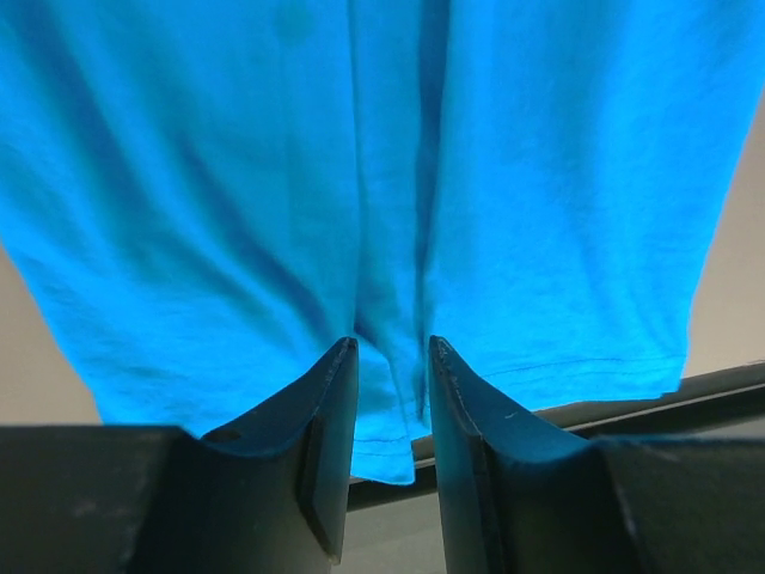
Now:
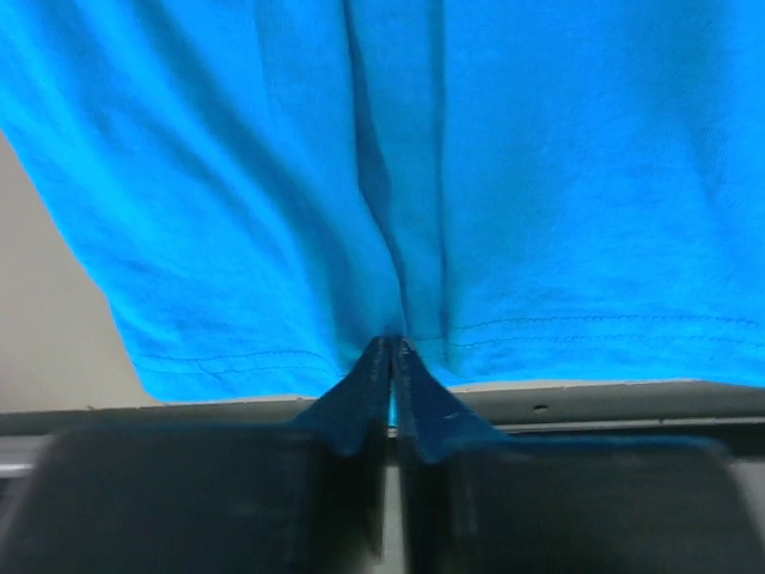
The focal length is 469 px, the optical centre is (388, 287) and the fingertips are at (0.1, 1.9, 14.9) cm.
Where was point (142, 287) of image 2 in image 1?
[147, 390]
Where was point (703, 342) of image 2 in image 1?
[592, 376]
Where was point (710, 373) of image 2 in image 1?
[596, 396]
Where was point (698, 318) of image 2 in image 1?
[588, 360]
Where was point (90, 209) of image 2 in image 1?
[99, 327]
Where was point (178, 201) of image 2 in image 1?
[192, 311]
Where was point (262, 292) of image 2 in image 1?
[266, 380]
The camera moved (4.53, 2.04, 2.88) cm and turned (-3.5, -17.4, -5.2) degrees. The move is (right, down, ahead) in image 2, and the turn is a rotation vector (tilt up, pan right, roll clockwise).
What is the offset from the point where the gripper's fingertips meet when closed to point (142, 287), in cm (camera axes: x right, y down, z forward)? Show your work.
Match in image 1: (147, 390)
Lens distortion: small
Corrected for the turn = (147, 390) rotated by (3.5, 17.4, 5.2) degrees = (302, 338)
Shift in x = 302 - 142 = 160 px
Pixels from centre = 302 - 388 = -86 px
Depth = (focal length × move right - pixels from centre × move ahead) / shift = (469 × 4.53 - (-86) × 2.88) / 160 = (2124.57 - (-247.68)) / 160 = 2372.25 / 160 = 14.8 cm
Right of the camera = (x - centre x) × depth / focal length = (142 - 388) × 14.8 / 469 = -7.8 cm
Down from the camera = (y - centre y) × depth / focal length = (287 - 287) × 14.8 / 469 = 0.0 cm
Offset = (right, down, depth) - fingertips = (-7.8, 0.0, 14.8) - (0.1, 1.9, 14.9) = (-7.9, -1.9, -0.1) cm
Is that point where the fingertips would close? no
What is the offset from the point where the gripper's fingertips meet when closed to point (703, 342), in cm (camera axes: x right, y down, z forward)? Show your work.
Match in image 1: (592, 376)
Lens distortion: small
Corrected for the turn = (592, 376) rotated by (3.5, 17.4, 5.2) degrees = (779, 391)
Shift in x = 779 - 703 = 76 px
Pixels from centre = 779 - 388 = 391 px
Depth = (focal length × move right - pixels from centre × move ahead) / shift = (469 × 4.53 - 391 × 2.88) / 76 = (2124.57 - 1126.08) / 76 = 998.49 / 76 = 13.1 cm
Right of the camera ≈ 9.0 cm
Down from the camera ≈ 1.5 cm
Offset = (right, down, depth) - fingertips = (9.0, 1.5, 13.1) - (0.1, 1.9, 14.9) = (8.9, -0.4, -1.8) cm
Is that point where the fingertips would close? no
